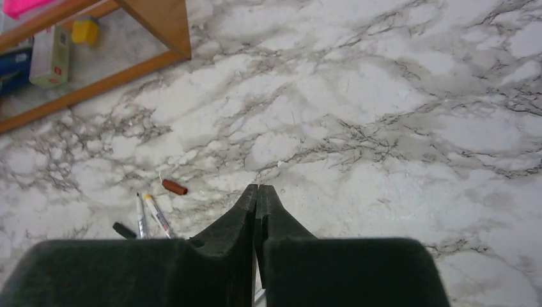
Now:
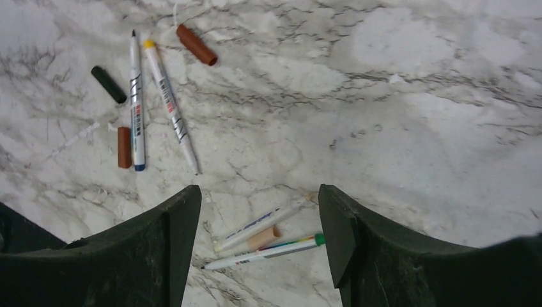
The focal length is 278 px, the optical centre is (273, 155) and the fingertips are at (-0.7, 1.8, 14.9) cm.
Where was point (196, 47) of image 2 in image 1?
[174, 187]
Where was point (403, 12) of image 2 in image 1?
[270, 133]
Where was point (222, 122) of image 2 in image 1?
[198, 225]
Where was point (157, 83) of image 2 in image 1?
[155, 218]
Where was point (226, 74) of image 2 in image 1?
[194, 196]
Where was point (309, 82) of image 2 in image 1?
[239, 182]
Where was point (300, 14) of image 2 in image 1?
[224, 152]
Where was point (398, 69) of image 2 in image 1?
[279, 158]
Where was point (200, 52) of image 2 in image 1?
[177, 190]
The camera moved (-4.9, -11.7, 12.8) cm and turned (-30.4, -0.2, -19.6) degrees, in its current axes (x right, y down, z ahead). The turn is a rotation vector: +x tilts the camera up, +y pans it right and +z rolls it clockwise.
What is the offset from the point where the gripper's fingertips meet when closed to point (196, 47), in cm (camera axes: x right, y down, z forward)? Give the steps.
Match in image 1: (174, 187)
Lens distortion: small
With the camera's turn undone = (174, 187) rotated by (30.4, 0.2, 19.6) degrees = (185, -6)
Shift in y = -6 − 47 = -53 px
Pixels from centre = -6 − 155 = -161 px
Depth = (focal length × move down − pixels from centre × move ahead) / shift = (278 × (-11.7) − (-161) × 12.8) / (-53) = (-3252.6 − (-2060.8)) / (-53) = -1191.8 / (-53) = 22.5 cm
Right of the camera = (x − centre x) × depth / focal length = (196 − 273) × 22.5 / 278 = -6.2 cm
Down from the camera = (y − centre y) × depth / focal length = (47 − 155) × 22.5 / 278 = -8.7 cm
Offset = (right, down, depth) − fingertips = (-6.2, -8.7, 22.5) − (-0.7, 1.8, 14.9) = (-5.5, -10.5, 7.6) cm
Between the fingers? no
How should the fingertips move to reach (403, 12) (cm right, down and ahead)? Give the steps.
Match in image 1: (270, 133)
Lens distortion: small
With the camera's turn undone = (270, 133) rotated by (30.4, 0.2, 19.6) degrees = (309, -35)
Shift in x = 309 − 403 = -94 px
Pixels from centre = 309 − 273 = 36 px
Depth = (focal length × move right − pixels from centre × move ahead) / shift = (278 × (-4.9) − 36 × 12.8) / (-94) = (-1362.2 − 460.8) / (-94) = -1823 / (-94) = 19.4 cm
Right of the camera ≈ 9.2 cm
Down from the camera ≈ -10.1 cm
Offset = (right, down, depth) − fingertips = (9.2, -10.1, 19.4) − (-0.7, 1.8, 14.9) = (9.9, -11.9, 4.5) cm
Between the fingers? no
